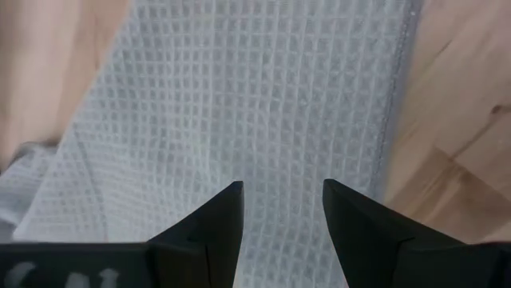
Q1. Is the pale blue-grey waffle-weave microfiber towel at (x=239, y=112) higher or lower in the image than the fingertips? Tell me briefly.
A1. In the image, the pale blue-grey waffle-weave microfiber towel at (x=239, y=112) appears higher than the fingertips.

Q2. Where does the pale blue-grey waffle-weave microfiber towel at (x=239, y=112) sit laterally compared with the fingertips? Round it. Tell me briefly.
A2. Just about 2 centimeters left.

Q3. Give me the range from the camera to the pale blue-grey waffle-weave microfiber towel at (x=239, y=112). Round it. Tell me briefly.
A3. Roughly 14 centimeters.

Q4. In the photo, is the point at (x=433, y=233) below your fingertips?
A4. Yes.

